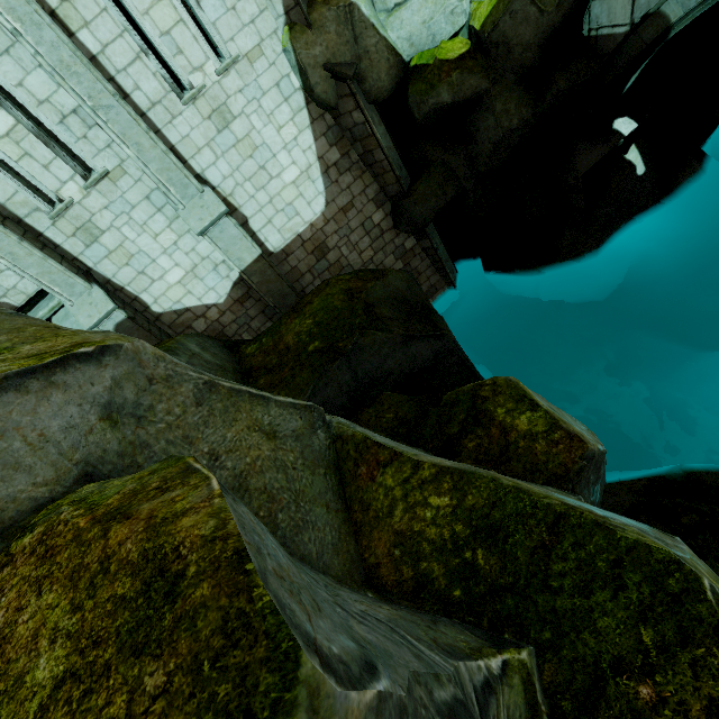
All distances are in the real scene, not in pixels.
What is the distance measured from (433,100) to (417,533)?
8301 millimetres

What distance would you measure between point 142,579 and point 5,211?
8.86 meters

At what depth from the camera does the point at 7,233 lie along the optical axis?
21.3 ft

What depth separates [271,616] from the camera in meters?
1.01

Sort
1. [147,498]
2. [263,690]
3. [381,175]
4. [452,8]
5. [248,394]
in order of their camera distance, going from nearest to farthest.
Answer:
1. [263,690]
2. [147,498]
3. [248,394]
4. [452,8]
5. [381,175]

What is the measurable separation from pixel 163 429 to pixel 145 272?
24.1 ft

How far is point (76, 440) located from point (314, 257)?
8.50 metres

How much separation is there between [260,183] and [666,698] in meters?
9.63

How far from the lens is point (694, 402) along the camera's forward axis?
8617 mm

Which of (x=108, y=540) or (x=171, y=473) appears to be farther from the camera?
(x=171, y=473)

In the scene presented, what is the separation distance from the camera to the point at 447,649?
65.6 inches

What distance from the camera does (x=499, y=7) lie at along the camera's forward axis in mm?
6305

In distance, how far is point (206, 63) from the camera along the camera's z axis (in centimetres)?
700

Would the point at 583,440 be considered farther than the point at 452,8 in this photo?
No

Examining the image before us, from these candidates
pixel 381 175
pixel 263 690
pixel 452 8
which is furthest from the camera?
pixel 381 175

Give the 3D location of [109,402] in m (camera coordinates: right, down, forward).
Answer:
(-1.61, 0.28, 2.31)

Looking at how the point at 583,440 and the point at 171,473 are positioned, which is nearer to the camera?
the point at 171,473

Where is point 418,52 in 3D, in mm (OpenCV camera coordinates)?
(1283, -6684, 7820)

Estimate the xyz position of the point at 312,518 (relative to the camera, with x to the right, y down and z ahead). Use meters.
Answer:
(-0.35, 1.19, 2.70)

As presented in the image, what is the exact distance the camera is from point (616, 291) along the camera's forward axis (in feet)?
39.1

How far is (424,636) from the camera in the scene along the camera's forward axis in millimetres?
1719

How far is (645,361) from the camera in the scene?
1028cm

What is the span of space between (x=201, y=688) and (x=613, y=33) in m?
10.7
